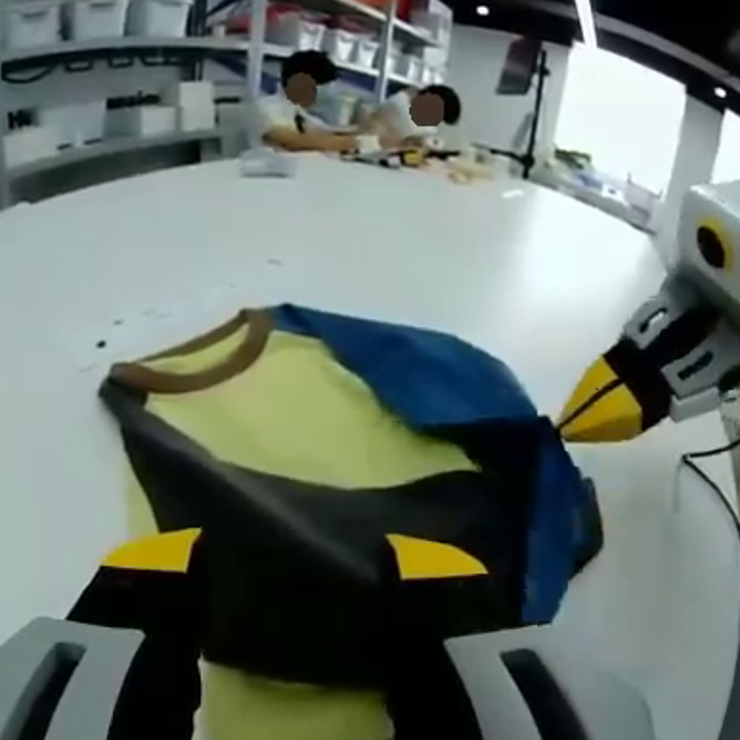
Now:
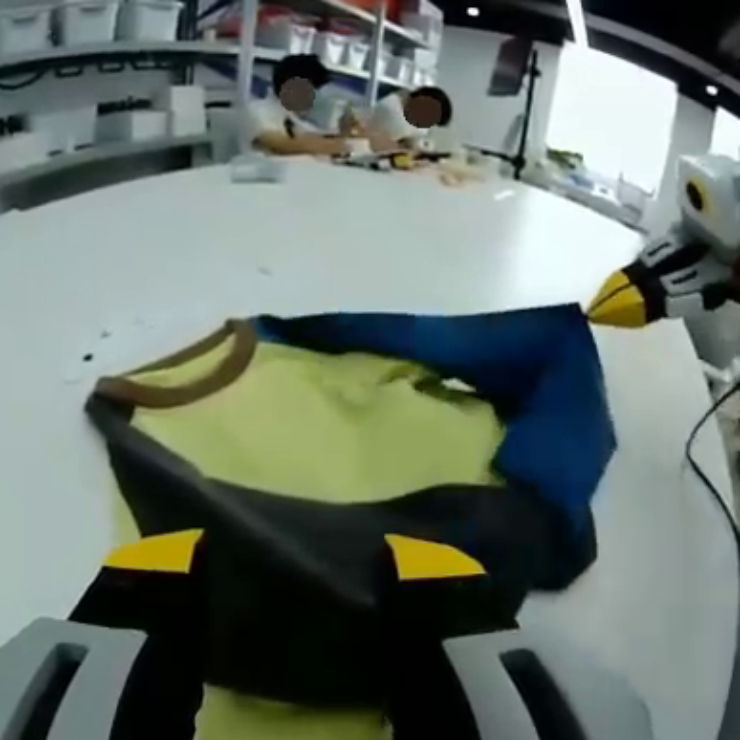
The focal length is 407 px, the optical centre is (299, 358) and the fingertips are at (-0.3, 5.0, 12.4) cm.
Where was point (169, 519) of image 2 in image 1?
[184, 500]
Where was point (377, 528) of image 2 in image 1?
[385, 519]
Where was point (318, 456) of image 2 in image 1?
[328, 441]
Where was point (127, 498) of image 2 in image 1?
[141, 480]
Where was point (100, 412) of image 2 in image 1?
[114, 396]
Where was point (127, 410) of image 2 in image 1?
[140, 395]
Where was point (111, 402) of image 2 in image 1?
[125, 388]
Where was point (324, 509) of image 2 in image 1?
[335, 495]
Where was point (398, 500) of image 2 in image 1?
[410, 485]
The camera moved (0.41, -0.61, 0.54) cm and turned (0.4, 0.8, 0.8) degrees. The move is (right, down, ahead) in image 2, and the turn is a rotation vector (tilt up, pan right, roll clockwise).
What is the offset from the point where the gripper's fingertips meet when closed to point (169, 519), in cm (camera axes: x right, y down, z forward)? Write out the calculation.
In image 1: (184, 500)
Lens distortion: too large to triangulate
Estimated depth ~ 18.9 cm
Right of the camera ~ -6.7 cm
Down from the camera ~ 8.2 cm
Offset = (right, down, depth) - fingertips = (-6.7, 8.2, 18.9) - (-0.3, 5.0, 12.4) = (-6.4, 3.2, 6.5) cm
Between the fingers? no
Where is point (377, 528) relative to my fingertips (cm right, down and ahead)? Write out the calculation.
In image 1: (385, 519)
Lens distortion: too large to triangulate
Estimated depth ~ 19.3 cm
Right of the camera ~ 4.0 cm
Down from the camera ~ 8.7 cm
Offset = (right, down, depth) - fingertips = (4.0, 8.7, 19.3) - (-0.3, 5.0, 12.4) = (4.3, 3.7, 6.9) cm
Between the fingers? no
